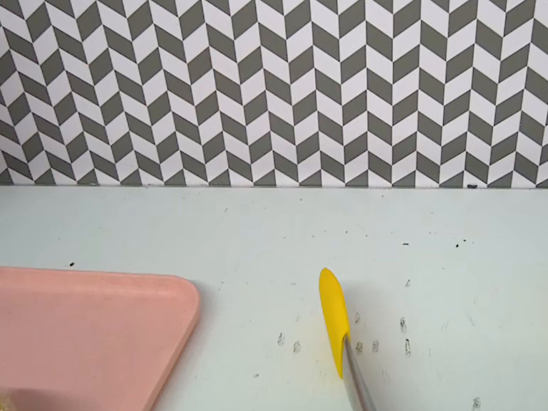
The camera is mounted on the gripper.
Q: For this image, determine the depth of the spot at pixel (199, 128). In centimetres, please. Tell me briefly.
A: It's 48.2 centimetres away.
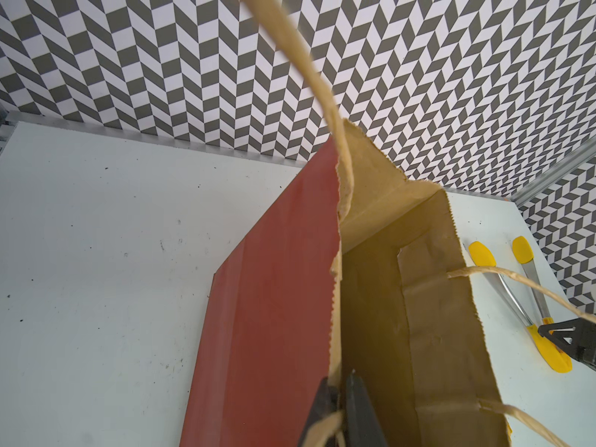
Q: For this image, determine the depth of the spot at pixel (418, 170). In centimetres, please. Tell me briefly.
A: It's 59.2 centimetres away.
